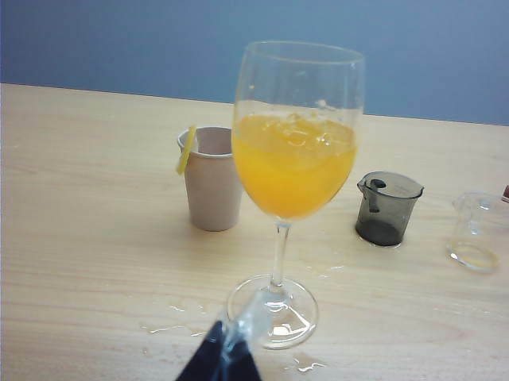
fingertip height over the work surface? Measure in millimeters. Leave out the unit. 148
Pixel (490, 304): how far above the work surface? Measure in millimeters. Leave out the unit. 0
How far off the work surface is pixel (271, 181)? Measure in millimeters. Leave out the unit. 134
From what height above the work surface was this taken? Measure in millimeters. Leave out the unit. 229
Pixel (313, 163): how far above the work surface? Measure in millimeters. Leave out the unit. 148
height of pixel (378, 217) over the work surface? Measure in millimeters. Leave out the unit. 33
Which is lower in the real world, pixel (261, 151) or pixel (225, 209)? pixel (225, 209)
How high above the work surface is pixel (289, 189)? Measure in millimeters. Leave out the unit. 130
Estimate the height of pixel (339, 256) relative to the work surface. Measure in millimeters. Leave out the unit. 0
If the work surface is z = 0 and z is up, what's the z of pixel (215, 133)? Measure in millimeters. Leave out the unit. 85
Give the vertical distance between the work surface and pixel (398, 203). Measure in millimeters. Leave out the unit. 55
